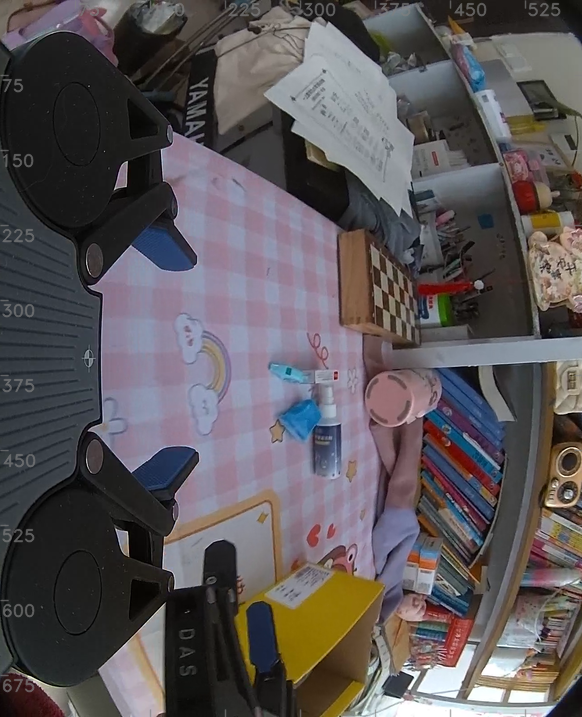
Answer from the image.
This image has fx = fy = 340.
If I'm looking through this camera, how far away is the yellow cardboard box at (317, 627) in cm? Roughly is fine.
Approx. 26 centimetres.
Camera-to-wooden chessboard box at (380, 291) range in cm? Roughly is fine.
Approx. 49 centimetres.
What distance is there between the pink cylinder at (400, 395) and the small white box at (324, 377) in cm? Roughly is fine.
Approx. 17 centimetres.
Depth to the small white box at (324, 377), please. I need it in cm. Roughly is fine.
Approx. 39 centimetres.
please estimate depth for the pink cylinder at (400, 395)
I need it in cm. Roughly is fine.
Approx. 49 centimetres.
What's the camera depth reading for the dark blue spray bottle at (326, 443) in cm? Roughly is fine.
Approx. 40 centimetres.
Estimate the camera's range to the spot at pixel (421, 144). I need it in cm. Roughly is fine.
Approx. 71 centimetres.
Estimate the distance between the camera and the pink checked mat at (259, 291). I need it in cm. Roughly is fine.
Approx. 35 centimetres.
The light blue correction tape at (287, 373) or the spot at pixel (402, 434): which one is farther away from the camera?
The spot at pixel (402, 434).
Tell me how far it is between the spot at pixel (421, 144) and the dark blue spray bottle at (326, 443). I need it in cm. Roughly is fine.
Approx. 84 centimetres.
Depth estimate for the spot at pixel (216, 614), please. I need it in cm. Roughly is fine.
Approx. 11 centimetres.
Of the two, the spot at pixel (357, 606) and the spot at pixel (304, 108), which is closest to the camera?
The spot at pixel (357, 606).
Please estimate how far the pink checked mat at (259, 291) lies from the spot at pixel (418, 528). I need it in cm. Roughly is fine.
Approx. 57 centimetres.
